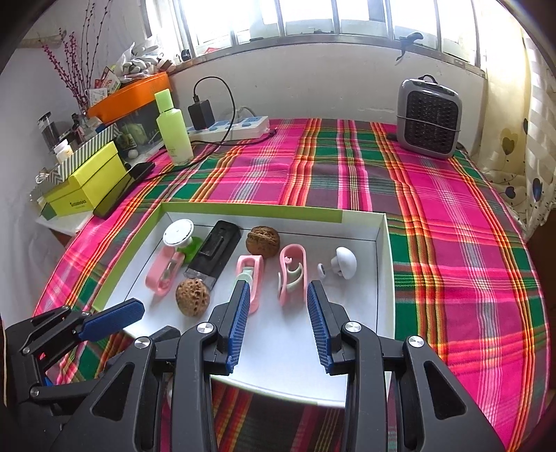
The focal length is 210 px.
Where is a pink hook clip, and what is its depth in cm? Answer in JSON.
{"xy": [294, 250], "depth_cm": 17.7}
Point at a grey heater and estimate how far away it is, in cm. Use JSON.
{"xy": [429, 109], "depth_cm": 23.2}
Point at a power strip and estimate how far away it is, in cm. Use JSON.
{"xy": [252, 127], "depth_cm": 38.7}
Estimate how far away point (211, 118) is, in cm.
44.2
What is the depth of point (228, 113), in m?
0.562
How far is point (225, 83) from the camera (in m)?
0.479
